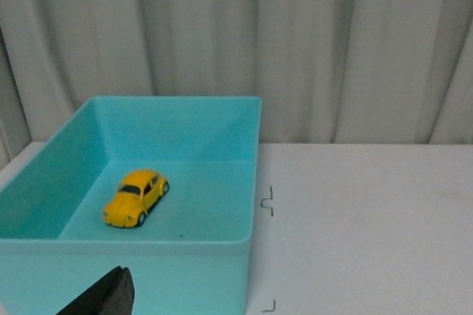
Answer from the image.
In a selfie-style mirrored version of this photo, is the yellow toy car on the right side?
yes
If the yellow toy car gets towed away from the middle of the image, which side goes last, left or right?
right
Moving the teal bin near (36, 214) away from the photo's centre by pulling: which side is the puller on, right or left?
left
